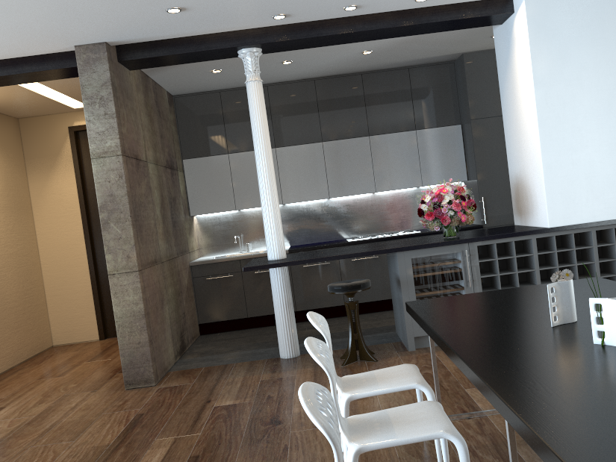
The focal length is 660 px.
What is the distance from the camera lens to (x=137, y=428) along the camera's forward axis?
4637mm

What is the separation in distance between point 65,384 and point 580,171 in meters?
5.16

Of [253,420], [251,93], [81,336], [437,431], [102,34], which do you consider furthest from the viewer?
[81,336]

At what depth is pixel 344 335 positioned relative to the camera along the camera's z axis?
22.8 ft

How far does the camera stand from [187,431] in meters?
4.43

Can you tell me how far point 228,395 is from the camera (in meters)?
5.17

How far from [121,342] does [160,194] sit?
1.80 m

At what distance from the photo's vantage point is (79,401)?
565cm

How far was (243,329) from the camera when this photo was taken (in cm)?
811

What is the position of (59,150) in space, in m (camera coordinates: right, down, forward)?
(-3.21, -1.04, 8.68)

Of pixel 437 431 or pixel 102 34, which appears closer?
pixel 437 431

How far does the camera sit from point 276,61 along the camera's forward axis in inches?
285

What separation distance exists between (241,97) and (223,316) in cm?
275

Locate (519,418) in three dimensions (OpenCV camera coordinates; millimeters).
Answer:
(582, 516, 1796)

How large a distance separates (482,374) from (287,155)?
639 cm

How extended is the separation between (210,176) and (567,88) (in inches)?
175

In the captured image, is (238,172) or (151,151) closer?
(151,151)

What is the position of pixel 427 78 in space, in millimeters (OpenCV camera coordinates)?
(1512, -1926, 8376)

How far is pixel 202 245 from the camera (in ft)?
29.0

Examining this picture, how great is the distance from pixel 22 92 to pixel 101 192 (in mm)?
2258

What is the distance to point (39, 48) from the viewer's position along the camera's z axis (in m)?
5.67

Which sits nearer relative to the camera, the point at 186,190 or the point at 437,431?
the point at 437,431

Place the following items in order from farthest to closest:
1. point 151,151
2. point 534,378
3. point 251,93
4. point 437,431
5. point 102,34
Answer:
point 151,151
point 251,93
point 102,34
point 437,431
point 534,378
